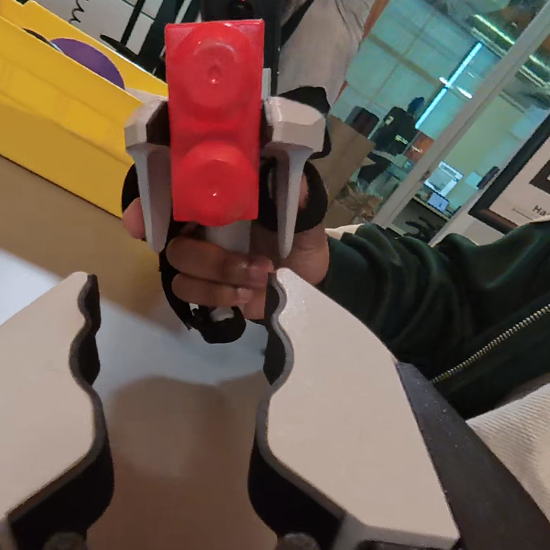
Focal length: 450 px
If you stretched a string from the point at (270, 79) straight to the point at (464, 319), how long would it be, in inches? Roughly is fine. 10 inches
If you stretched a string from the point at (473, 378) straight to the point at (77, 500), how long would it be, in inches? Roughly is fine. 13 inches
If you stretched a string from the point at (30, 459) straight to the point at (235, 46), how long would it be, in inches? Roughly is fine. 5 inches
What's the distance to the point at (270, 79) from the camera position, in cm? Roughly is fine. 28 centimeters
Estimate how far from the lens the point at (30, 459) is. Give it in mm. 63 millimeters
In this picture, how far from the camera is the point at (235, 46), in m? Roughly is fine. 0.13 meters
